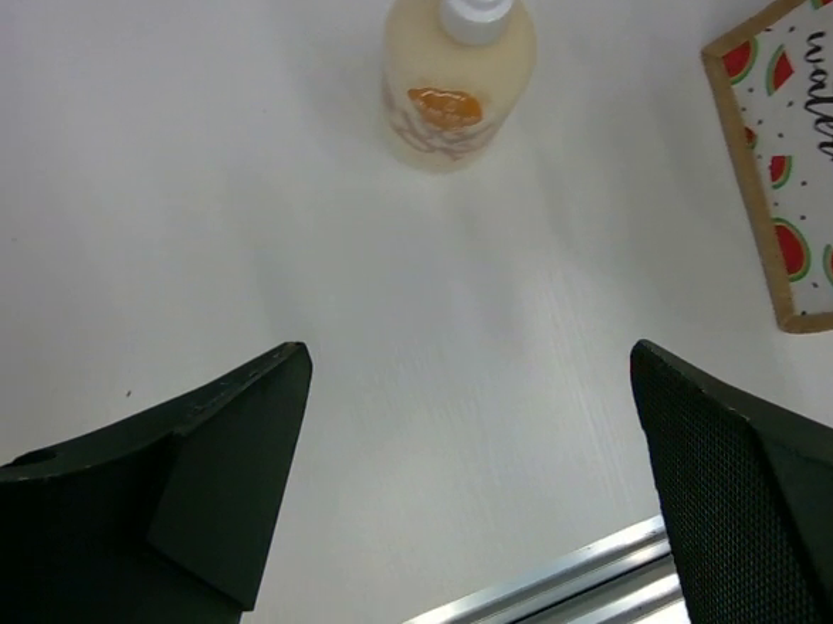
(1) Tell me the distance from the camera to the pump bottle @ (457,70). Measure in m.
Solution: 0.25 m
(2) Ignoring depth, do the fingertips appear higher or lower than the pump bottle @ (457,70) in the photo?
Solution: lower
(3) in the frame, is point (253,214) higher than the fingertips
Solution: yes
